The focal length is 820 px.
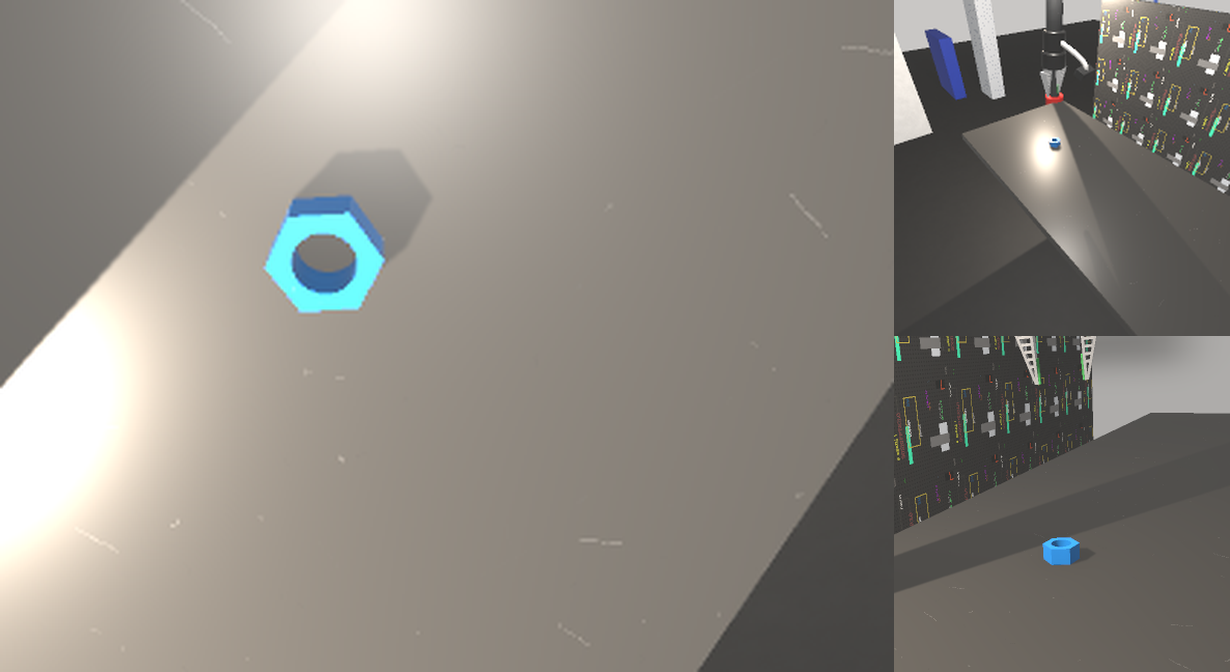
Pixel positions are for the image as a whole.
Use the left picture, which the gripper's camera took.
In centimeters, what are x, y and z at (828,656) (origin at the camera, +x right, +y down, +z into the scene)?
(68.9, 57.6, 150.1)

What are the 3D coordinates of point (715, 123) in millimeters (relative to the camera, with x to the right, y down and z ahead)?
(102, -81, 312)

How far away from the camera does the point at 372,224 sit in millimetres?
320

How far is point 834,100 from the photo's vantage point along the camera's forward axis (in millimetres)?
311

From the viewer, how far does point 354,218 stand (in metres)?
0.299

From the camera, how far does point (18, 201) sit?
0.306 m

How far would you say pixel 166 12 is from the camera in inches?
10.99

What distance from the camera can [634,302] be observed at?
346mm

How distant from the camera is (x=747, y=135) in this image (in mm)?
315

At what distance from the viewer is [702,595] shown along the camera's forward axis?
43.2 centimetres

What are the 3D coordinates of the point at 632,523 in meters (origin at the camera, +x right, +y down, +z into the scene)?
(0.091, 0.091, 0.405)

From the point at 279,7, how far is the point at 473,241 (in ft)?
0.368

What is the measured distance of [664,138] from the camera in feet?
1.028
